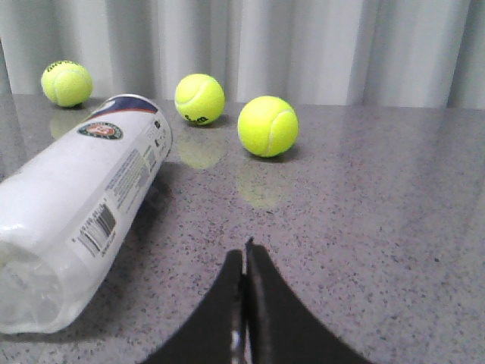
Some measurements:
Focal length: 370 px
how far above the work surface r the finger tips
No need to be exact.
Roughly 9 centimeters

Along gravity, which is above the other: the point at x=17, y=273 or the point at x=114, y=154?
The point at x=114, y=154

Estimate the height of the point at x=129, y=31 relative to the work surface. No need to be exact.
Roughly 10 centimeters

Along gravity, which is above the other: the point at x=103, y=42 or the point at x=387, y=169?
The point at x=103, y=42

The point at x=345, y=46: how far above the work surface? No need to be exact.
Roughly 9 centimeters

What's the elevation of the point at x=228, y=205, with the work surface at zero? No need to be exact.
Roughly 0 centimeters

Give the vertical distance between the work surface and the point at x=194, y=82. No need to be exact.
Roughly 6 centimeters

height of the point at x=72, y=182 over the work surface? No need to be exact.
Roughly 7 centimeters

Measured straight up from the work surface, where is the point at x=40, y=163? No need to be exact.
Roughly 7 centimeters

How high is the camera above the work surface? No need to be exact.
Roughly 16 centimeters

